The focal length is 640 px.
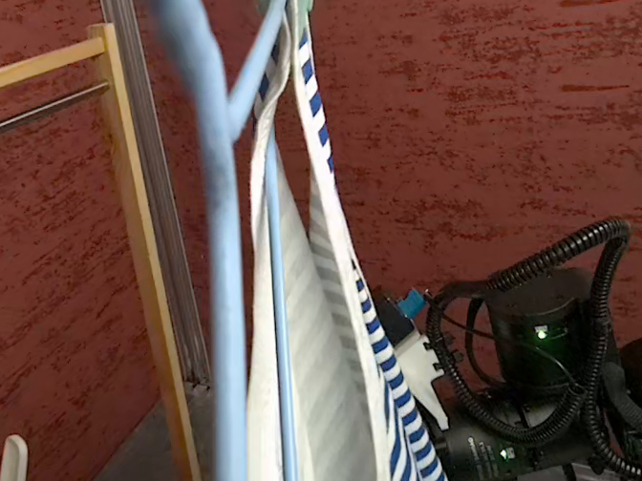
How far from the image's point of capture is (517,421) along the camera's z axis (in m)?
0.47

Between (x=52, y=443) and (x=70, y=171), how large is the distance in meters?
0.35

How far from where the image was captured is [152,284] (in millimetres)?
601

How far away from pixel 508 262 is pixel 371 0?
1.170 ft

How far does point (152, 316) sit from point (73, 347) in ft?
1.08

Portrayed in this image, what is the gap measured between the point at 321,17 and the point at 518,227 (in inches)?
13.71

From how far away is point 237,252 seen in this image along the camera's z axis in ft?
0.24

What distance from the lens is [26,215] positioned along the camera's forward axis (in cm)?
78.5

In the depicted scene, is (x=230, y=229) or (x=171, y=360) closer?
(x=230, y=229)

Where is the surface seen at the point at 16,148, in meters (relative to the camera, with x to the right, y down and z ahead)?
(-0.387, -0.109, 0.763)

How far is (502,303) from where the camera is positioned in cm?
44.4

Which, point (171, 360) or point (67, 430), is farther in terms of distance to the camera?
point (67, 430)

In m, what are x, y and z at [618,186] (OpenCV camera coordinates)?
(0.328, -0.062, 0.779)

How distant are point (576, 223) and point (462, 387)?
41.6 centimetres

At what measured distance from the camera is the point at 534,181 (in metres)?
0.81

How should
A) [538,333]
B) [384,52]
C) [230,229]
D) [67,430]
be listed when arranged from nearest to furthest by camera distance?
1. [230,229]
2. [538,333]
3. [384,52]
4. [67,430]

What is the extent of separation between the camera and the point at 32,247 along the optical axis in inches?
31.41

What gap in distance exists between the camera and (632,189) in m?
0.77

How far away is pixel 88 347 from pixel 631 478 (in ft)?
2.31

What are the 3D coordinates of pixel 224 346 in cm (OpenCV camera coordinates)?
(-1.1, 1.1, 7.1)

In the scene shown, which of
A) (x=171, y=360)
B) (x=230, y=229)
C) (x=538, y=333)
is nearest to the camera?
(x=230, y=229)

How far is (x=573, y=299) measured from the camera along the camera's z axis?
1.419 feet
